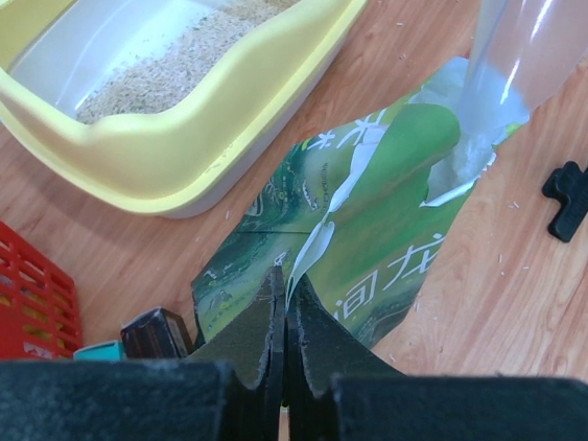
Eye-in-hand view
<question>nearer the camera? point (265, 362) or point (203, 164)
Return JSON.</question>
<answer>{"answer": "point (265, 362)"}</answer>
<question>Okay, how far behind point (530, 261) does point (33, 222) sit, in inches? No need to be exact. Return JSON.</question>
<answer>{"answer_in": 3}</answer>
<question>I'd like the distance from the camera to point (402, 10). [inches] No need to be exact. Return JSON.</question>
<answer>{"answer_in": 21}</answer>
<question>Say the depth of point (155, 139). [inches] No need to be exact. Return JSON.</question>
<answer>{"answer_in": 13}</answer>
